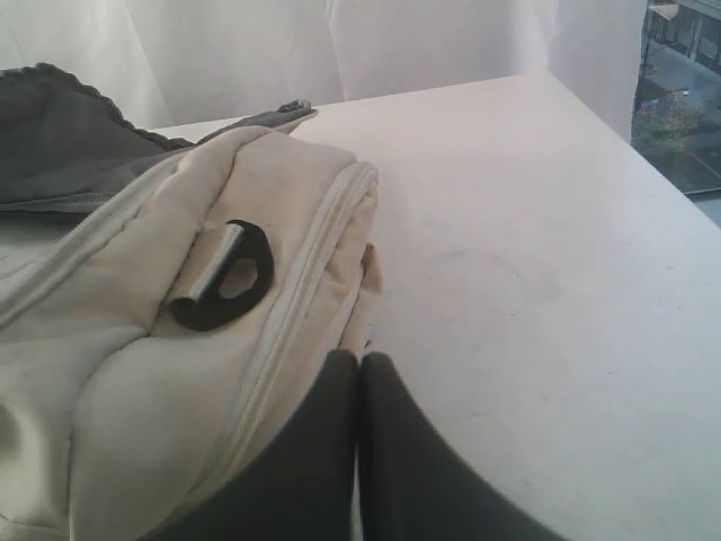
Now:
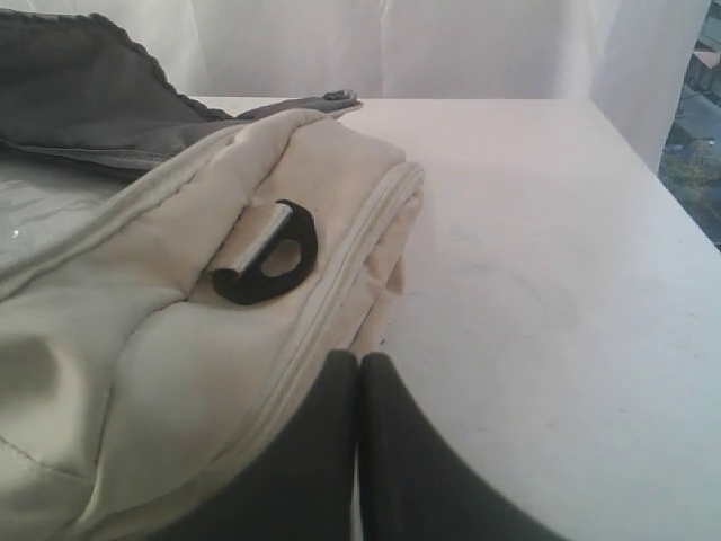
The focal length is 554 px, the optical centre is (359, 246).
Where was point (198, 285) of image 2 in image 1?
[159, 318]
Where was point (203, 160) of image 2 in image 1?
[148, 193]
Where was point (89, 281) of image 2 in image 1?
[42, 332]
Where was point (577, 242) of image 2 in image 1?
[548, 214]
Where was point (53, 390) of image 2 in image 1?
[15, 448]
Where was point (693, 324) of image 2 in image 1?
[670, 276]
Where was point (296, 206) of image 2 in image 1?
[247, 224]
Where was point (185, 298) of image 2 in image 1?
[147, 333]
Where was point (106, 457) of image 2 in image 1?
[76, 505]
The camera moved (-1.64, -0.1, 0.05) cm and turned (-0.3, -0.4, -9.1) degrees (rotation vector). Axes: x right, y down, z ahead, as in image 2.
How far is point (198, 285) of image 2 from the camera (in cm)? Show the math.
Match in image 1: (159, 318)
Lens distortion: small
Without the rotation = (159, 318) rotated by (0.3, 0.4, 9.1) degrees = (155, 283)
Disparity in x = 155 - 198 = -43 px
Pixels from centre = 155 - 359 = -204 px
Depth = (focal length * move right - pixels from centre * move ahead) / disparity = (554 * (-1.64) - (-204) * 0.05) / (-43) = (-908.56 - (-10.2)) / (-43) = -898.36 / (-43) = 20.9 cm
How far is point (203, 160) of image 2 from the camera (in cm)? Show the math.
Match in image 1: (148, 193)
Lens distortion: small
Without the rotation = (148, 193) rotated by (0.3, 0.4, 9.1) degrees = (163, 158)
Disparity in x = 163 - 203 = -40 px
Pixels from centre = 163 - 359 = -196 px
Depth = (focal length * move right - pixels from centre * move ahead) / disparity = (554 * (-1.64) - (-196) * 0.05) / (-40) = (-908.56 - (-9.8)) / (-40) = -898.76 / (-40) = 22.5 cm
